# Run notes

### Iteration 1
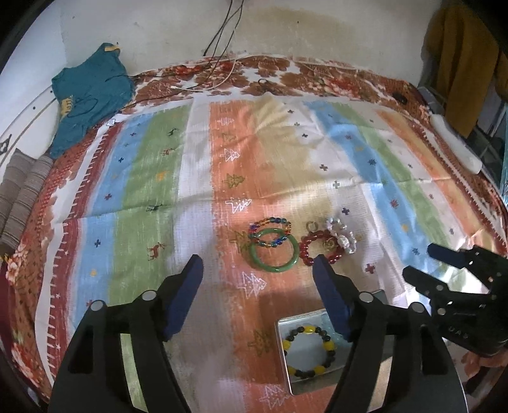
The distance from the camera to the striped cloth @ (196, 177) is 13.9 in.
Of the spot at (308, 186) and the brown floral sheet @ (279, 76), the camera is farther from the brown floral sheet @ (279, 76).
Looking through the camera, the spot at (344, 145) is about 17.5 in away.
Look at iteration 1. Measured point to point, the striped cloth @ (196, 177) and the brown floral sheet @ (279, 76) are 24.0 in apart.
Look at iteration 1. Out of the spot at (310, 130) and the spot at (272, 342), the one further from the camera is the spot at (310, 130).

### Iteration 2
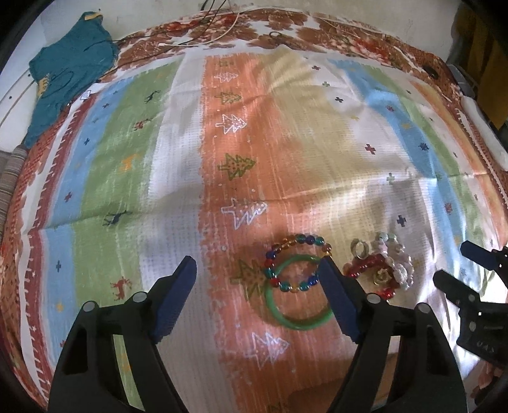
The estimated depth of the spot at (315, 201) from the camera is 7.6 in.

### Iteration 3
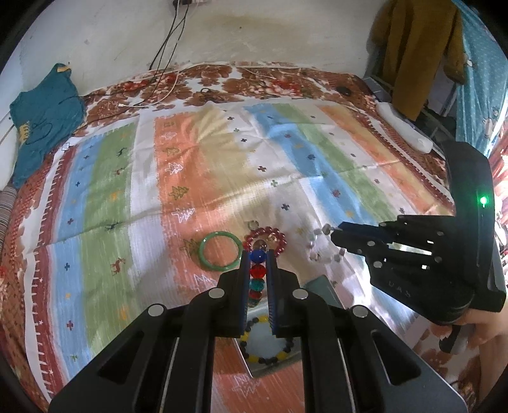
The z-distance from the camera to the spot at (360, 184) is 18.2 in.
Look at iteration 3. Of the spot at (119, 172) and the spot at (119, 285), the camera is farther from the spot at (119, 172).

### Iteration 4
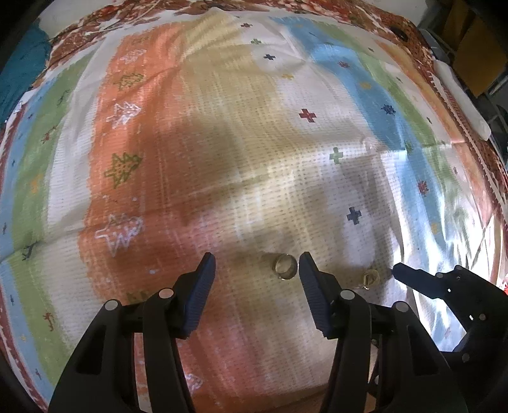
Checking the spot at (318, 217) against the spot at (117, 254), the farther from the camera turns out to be the spot at (318, 217).
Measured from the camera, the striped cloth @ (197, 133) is 6.2 in away.
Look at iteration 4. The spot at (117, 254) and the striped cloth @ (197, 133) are 4.7 in apart.
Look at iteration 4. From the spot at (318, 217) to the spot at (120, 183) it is 6.8 in.

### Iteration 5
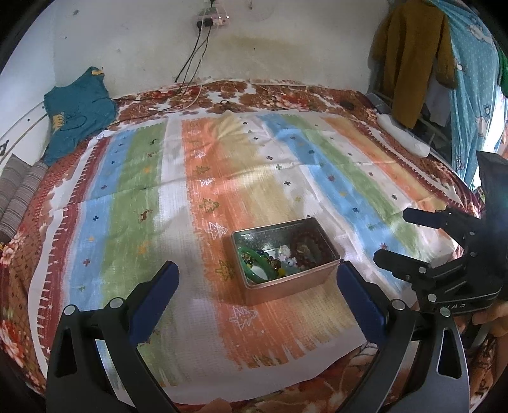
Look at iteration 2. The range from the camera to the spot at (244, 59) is 13.0 in.
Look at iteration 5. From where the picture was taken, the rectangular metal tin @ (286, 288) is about 9.7 in away.
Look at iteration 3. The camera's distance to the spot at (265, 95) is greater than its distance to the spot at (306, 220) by 13.5 in.
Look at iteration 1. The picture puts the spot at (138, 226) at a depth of 11.1 in.
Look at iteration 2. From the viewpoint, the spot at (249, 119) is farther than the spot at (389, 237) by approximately 2.5 in.
